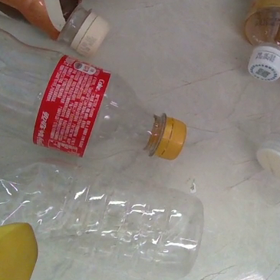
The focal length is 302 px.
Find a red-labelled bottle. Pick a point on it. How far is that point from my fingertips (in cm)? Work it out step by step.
Where the fingertips would meet: pixel (186, 239), depth ≈ 9.3 cm
Red-labelled bottle: pixel (58, 105), depth ≈ 17.0 cm
Ahead = object depth − fingertip depth = 17.0 − 9.3 = 7.7 cm
Right of the fingertips ≈ -7.2 cm
Down from the fingertips ≈ -4.6 cm
Straight-line distance = √(ahead² + right² + down²) = √(7.7² + (-7.2)² + (-4.6)²) = 11.5 cm
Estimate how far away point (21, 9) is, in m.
0.20
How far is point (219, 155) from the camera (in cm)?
26.5
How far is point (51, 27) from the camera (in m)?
0.21
